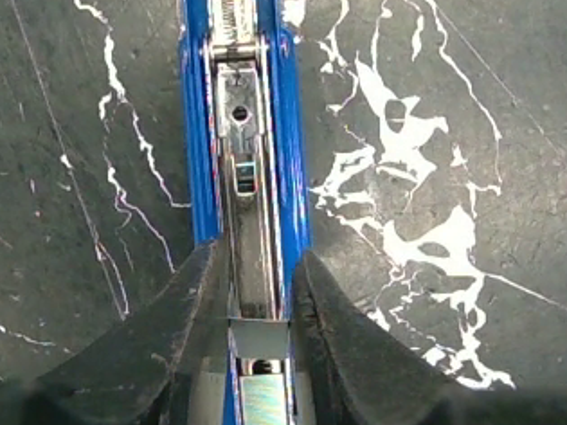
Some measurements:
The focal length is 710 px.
If you measured from the camera, would the surface at x=258, y=29 or the surface at x=168, y=20 be closer?
=> the surface at x=258, y=29
is the surface at x=503, y=54 closer than 100 millimeters to the camera
(Y/N)
=> N
Could you tell me how far apart the surface at x=258, y=29 and the surface at x=139, y=85 really are? Report lengths in mm.
=> roughly 47 millimeters
How far does the camera sit from the surface at x=139, y=85? Report lengths in mm.
=> roughly 200 millimeters
Judging by depth only, is the surface at x=58, y=362 nearer to the viewer than the surface at x=270, y=175? (Y/N)
=> N
Need depth of the surface at x=107, y=108 from the camera. Report lengths in mm.
=> roughly 202 millimeters
Roughly how far is the surface at x=107, y=108 from the surface at x=270, y=175 in the actual scene? Report lengths in mm.
=> roughly 57 millimeters
